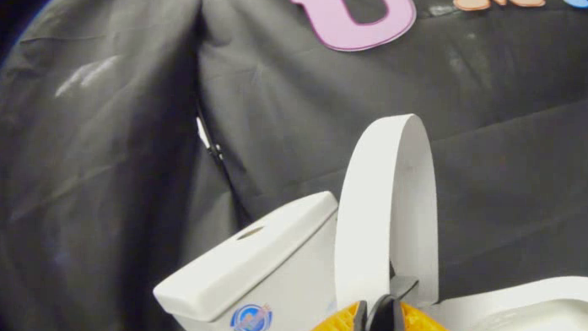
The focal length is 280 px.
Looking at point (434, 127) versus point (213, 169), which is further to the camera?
point (213, 169)

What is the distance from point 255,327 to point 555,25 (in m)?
1.000

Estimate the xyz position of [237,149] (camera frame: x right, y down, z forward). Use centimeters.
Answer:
(-14.6, -4.9, 69.8)

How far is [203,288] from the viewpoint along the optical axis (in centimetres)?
21.4

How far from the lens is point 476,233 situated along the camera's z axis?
1.857ft

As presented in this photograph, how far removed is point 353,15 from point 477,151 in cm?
50.5

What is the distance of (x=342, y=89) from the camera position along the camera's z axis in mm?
637

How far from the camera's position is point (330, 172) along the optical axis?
26.03 inches

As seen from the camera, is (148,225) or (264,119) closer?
(148,225)

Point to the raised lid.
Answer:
(386, 208)

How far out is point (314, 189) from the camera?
0.672 meters

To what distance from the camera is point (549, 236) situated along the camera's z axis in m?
0.495

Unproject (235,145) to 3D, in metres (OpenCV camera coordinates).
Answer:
(-0.151, -0.059, 0.698)

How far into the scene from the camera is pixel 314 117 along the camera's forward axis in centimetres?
66.2

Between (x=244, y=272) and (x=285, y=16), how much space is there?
2.321ft

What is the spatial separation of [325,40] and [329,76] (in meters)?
0.116

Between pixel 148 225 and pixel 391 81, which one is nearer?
pixel 148 225

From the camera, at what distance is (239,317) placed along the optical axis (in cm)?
22.0
